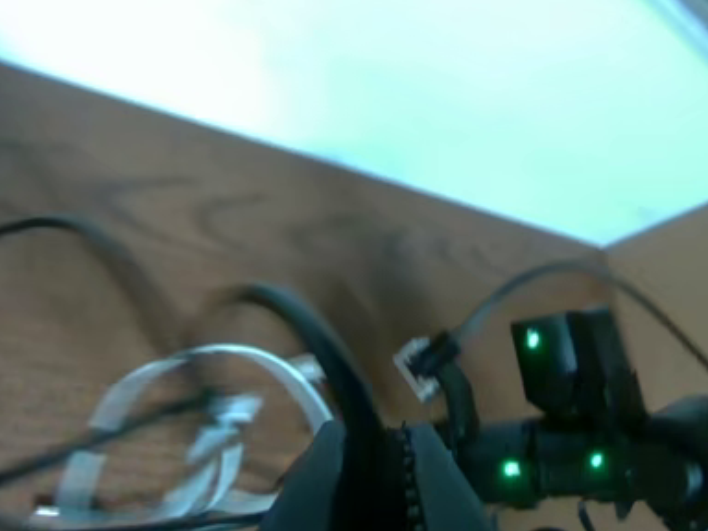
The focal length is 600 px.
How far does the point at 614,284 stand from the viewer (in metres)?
1.05

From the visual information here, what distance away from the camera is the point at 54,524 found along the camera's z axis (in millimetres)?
405

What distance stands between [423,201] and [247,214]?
278 mm

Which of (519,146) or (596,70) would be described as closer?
(596,70)

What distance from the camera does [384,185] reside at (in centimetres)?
75.0

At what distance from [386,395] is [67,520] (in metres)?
0.32

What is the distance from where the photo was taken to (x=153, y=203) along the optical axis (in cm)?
53.3

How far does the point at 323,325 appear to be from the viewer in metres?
0.61

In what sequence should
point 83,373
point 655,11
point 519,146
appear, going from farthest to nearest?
point 519,146 → point 655,11 → point 83,373

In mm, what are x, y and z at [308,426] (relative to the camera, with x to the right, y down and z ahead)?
(-41, 147, 556)

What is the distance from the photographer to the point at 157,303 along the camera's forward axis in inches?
19.86

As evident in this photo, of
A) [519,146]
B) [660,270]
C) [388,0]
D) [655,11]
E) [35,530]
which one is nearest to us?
[35,530]

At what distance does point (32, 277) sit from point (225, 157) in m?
0.22

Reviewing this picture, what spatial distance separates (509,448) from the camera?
411 millimetres

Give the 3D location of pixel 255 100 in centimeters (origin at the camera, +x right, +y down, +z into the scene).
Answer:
(-9.5, -15.9, 57.7)

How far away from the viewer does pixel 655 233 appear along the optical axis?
3.313ft

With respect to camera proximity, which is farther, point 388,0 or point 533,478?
point 388,0

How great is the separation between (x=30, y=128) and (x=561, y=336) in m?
0.44

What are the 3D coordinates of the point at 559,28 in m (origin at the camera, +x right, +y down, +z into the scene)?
(0.189, -0.217, 0.533)

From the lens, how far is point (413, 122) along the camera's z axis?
648 mm

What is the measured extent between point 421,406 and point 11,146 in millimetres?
459

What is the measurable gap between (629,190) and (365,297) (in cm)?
48.4

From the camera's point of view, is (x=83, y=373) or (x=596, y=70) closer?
(x=83, y=373)
